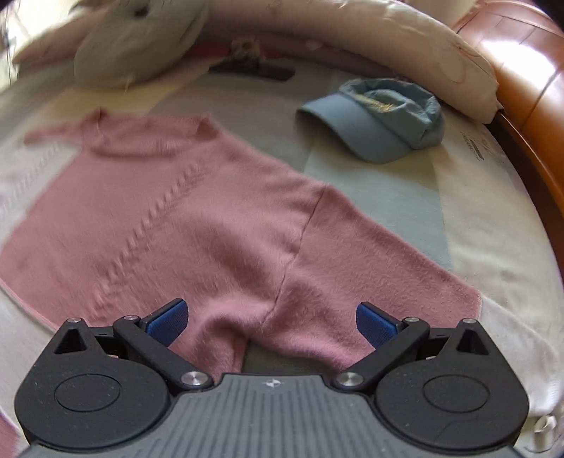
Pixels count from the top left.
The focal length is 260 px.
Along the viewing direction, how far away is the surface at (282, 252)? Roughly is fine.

185 millimetres

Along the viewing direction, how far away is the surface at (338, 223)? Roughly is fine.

216 millimetres

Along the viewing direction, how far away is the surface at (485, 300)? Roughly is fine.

189 millimetres

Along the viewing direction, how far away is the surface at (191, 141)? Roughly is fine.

264 millimetres

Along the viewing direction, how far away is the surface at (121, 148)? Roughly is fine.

252 millimetres

